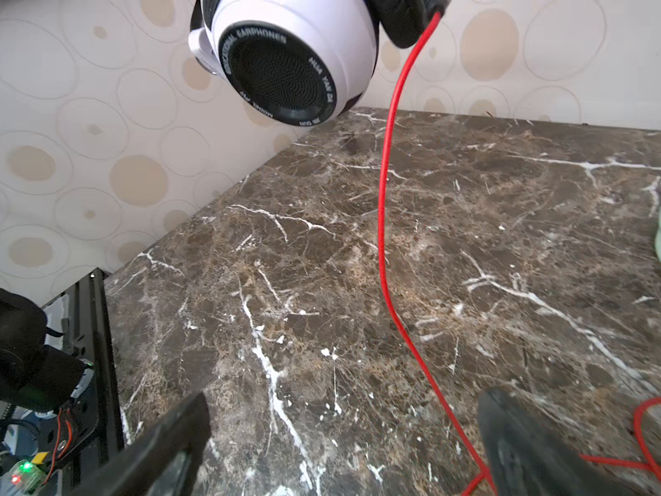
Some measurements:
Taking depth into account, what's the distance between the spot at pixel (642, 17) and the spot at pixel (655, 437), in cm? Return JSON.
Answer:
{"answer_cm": 45.3}
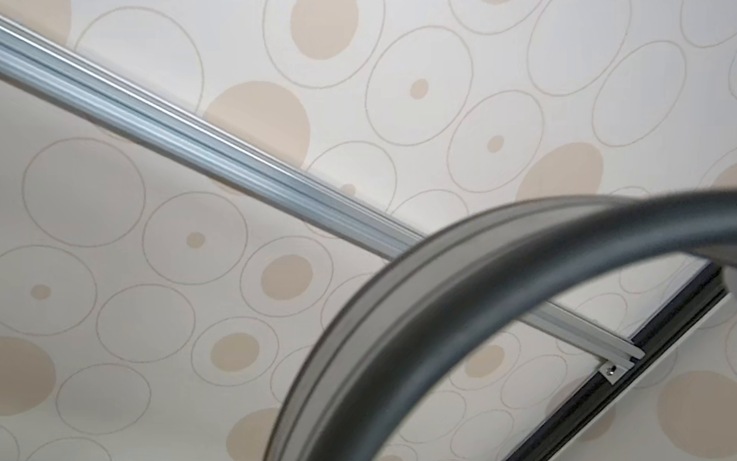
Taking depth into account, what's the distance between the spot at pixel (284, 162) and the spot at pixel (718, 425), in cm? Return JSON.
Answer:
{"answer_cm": 65.7}
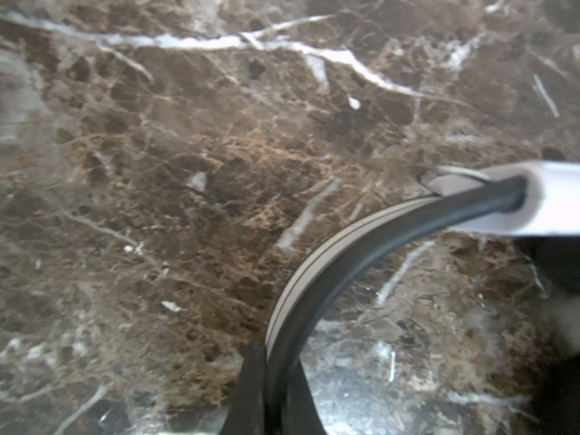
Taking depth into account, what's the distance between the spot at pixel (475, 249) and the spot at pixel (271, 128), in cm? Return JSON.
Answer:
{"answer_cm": 11.8}
